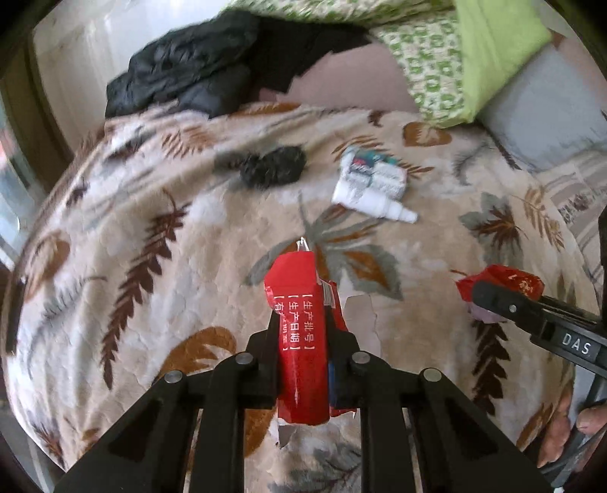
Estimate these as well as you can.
**Question:** In this picture, how far from the camera is the surface at (362, 89)?
(a) 45.0 cm
(b) 30.7 cm
**Answer:** (a) 45.0 cm

**Question:** Estimate depth: the surface at (430, 139).
(a) 37.9 cm
(b) 67.8 cm
**Answer:** (a) 37.9 cm

**Question:** Which is the more faraway one, the surface at (174, 209) or the surface at (201, 377)?
(a) the surface at (201, 377)
(b) the surface at (174, 209)
**Answer:** (b) the surface at (174, 209)

**Question:** Please report the distance between the lens and the surface at (471, 340).
(a) 3.6 cm
(b) 16.1 cm
(c) 7.6 cm
**Answer:** (b) 16.1 cm

**Question:** Depth estimate for the surface at (210, 186), please.
(a) 27.9 cm
(b) 6.8 cm
(c) 13.8 cm
(d) 56.7 cm
**Answer:** (a) 27.9 cm

**Question:** In the actual world, the surface at (174, 209) is how far from the surface at (430, 139)?
(a) 23.1 cm
(b) 46.6 cm
**Answer:** (b) 46.6 cm

**Question:** How far back from the lens is the surface at (441, 208)?
(a) 26.4 cm
(b) 16.1 cm
(c) 6.0 cm
(d) 9.8 cm
**Answer:** (a) 26.4 cm

**Question:** how far apart the surface at (210, 186) and the surface at (362, 89)
(a) 17.9 cm
(b) 44.0 cm
(c) 28.1 cm
**Answer:** (b) 44.0 cm

